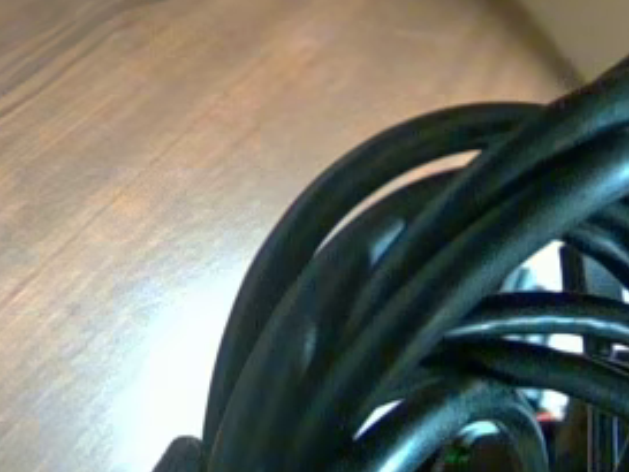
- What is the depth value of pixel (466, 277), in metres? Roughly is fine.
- around 0.08 metres
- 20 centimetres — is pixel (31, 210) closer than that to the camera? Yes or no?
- no
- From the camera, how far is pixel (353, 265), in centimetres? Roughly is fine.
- around 8 centimetres
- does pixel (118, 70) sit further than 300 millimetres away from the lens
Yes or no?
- yes
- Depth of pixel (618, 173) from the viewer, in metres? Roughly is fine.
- around 0.08 metres
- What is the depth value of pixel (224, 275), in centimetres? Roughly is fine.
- around 44 centimetres
